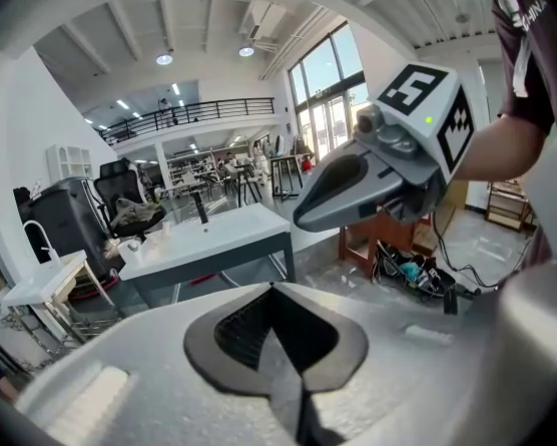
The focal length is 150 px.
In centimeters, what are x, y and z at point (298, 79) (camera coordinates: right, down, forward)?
(79.7, -543.7, 434.3)

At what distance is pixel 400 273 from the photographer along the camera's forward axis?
1.021 metres

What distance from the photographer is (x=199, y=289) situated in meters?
0.818

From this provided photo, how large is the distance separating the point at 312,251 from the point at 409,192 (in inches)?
49.68

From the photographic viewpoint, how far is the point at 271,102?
561.4cm

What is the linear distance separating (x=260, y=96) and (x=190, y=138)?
3.545 meters

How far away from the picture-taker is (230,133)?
5.688 meters

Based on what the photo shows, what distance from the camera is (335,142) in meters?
4.369

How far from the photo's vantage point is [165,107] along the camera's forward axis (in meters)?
4.154

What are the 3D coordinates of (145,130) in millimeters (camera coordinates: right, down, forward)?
(-5253, -3545, 4134)

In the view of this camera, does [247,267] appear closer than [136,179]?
Yes

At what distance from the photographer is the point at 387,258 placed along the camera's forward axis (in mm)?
1112

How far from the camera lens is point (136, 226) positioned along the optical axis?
1.142 m

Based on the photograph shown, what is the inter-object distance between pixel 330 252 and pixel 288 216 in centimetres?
79.2

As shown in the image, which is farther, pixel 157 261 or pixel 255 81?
pixel 255 81

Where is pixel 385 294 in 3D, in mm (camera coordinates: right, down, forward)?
(843, 578, 1025)

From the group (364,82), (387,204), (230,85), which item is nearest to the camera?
(387,204)

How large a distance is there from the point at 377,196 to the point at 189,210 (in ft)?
11.700

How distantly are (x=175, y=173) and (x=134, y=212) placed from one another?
16.310 feet

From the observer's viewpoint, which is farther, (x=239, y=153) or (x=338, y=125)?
(x=239, y=153)

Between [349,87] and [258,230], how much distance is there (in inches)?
191.28

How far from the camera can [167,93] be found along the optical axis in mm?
3917

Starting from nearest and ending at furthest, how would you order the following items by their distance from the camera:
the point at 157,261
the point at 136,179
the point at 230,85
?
1. the point at 157,261
2. the point at 136,179
3. the point at 230,85
